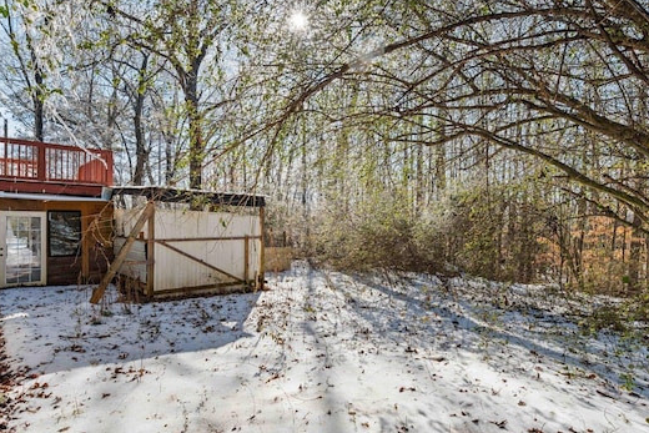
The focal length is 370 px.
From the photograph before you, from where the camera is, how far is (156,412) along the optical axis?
3307 millimetres

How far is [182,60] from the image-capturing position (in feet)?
10.8

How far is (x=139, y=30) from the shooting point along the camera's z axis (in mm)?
2939

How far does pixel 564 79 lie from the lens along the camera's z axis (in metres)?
3.61

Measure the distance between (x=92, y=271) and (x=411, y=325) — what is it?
25.6 ft

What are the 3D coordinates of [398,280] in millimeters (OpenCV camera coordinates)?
(2012, 1719, 9760)

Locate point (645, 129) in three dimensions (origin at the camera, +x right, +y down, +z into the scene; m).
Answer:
(2.58, -0.70, 2.84)

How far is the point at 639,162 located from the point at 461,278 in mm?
6874

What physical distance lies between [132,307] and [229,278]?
2.31 m

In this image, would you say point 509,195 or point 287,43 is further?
point 509,195

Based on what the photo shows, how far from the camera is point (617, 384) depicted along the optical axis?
151 inches

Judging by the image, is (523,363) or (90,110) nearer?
(523,363)

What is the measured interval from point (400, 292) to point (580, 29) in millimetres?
7056

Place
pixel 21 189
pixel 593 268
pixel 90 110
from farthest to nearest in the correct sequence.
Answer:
pixel 90 110
pixel 21 189
pixel 593 268

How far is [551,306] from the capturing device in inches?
282

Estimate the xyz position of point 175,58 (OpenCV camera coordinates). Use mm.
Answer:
(-1184, -1263, 3090)

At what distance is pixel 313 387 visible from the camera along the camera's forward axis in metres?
3.81

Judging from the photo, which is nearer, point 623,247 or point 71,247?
point 623,247

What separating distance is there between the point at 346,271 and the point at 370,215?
207 cm

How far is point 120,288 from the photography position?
26.0ft

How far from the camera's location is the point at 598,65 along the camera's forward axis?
2.99 metres

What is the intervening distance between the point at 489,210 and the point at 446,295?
10.4ft

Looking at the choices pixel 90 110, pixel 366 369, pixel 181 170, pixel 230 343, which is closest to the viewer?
pixel 181 170
